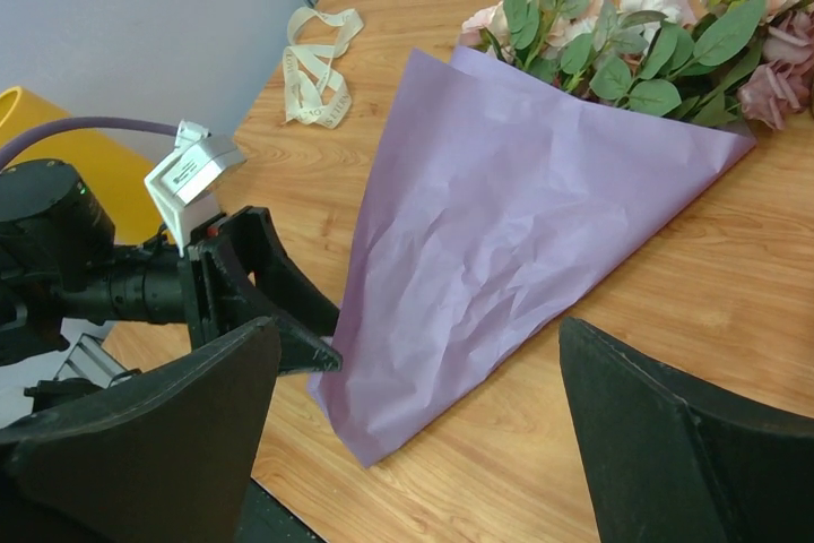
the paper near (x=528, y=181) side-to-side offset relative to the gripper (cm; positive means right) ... +9
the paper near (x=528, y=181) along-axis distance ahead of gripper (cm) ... 23
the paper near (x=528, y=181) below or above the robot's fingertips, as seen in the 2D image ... above
